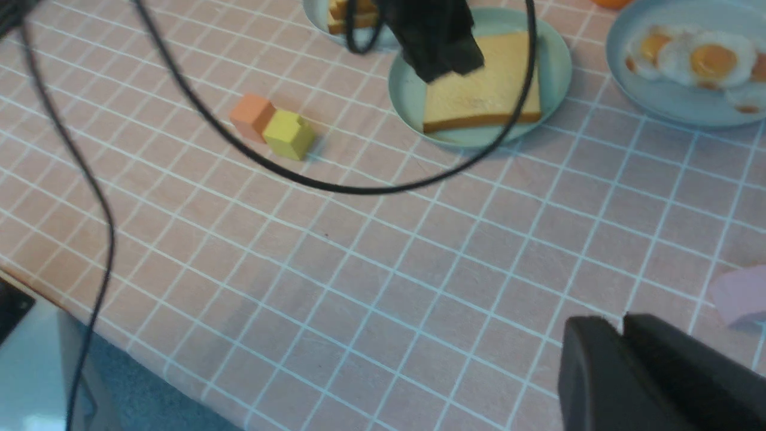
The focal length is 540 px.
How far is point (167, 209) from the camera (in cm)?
58.1
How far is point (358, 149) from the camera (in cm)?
57.3
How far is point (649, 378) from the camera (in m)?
0.091
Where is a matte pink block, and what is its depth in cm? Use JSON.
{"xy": [738, 289], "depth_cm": 40.3}
